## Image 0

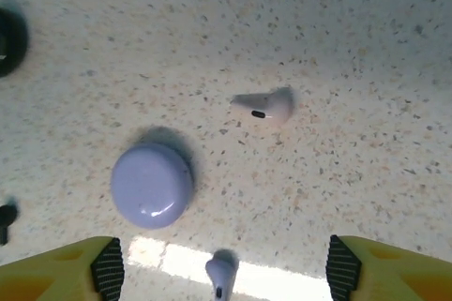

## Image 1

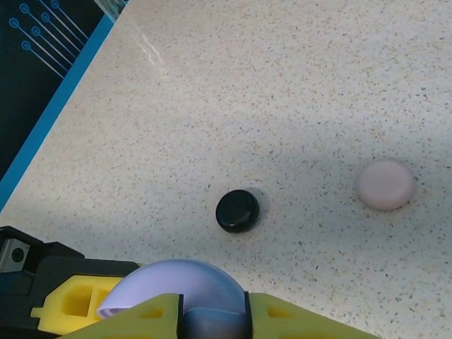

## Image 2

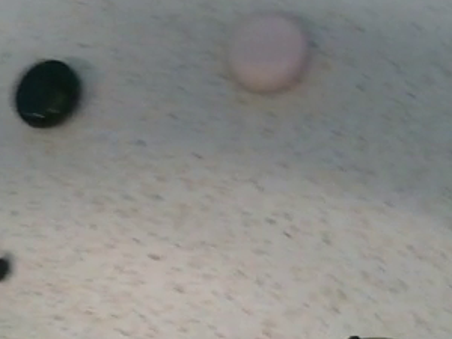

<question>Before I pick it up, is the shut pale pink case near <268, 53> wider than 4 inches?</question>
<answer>No.</answer>
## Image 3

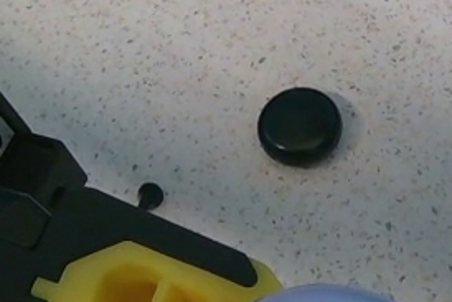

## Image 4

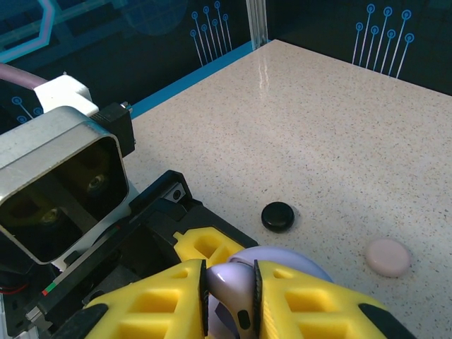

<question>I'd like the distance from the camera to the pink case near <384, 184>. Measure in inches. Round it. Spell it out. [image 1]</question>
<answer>Thirteen inches.</answer>
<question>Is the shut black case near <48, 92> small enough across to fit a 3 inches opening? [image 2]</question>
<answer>Yes.</answer>
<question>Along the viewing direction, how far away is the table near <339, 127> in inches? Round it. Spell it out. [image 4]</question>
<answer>Twenty-one inches.</answer>
